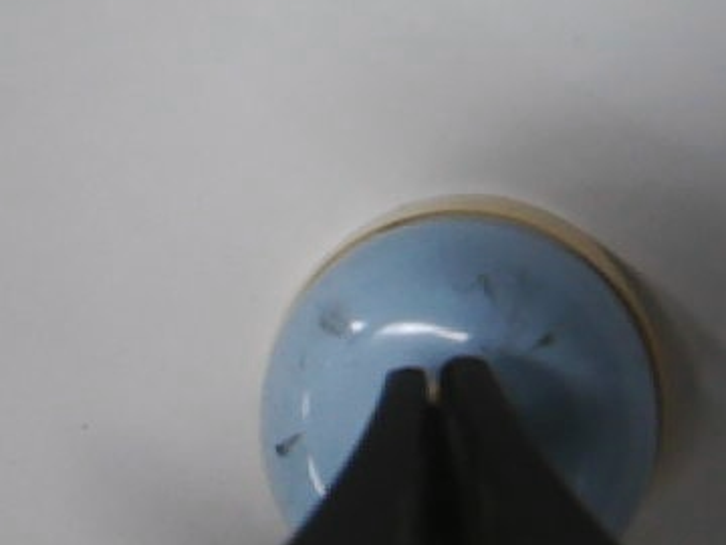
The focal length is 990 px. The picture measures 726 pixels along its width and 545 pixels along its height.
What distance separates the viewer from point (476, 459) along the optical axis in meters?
0.09

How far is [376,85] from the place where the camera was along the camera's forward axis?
165 mm

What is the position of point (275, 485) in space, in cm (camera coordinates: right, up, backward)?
(-1.2, -2.9, -14.4)

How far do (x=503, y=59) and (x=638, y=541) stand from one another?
8.3cm

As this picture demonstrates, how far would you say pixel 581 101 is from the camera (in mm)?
160

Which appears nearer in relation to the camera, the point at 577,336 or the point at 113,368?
the point at 577,336

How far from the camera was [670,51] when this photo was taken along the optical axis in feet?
0.51

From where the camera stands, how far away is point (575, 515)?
8.2cm

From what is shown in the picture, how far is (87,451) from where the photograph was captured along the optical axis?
0.18 m

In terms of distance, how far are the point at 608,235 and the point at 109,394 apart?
0.09 meters

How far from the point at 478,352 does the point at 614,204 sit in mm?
47

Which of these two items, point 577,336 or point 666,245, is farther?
point 666,245

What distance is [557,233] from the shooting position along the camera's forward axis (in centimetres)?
15.7

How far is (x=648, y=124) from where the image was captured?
15.9 cm

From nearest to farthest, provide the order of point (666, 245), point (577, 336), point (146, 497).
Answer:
point (577, 336)
point (666, 245)
point (146, 497)

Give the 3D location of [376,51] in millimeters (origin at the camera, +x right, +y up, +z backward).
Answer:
(2, 37, -164)

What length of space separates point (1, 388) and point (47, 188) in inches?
1.44

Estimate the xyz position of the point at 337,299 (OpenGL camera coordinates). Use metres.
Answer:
(-0.003, -0.004, -0.137)

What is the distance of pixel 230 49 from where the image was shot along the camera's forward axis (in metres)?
0.17

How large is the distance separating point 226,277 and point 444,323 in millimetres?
56

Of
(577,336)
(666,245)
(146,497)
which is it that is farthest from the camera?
(146,497)

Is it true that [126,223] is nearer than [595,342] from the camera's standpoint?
No

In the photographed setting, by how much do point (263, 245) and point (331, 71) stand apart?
3.2 cm
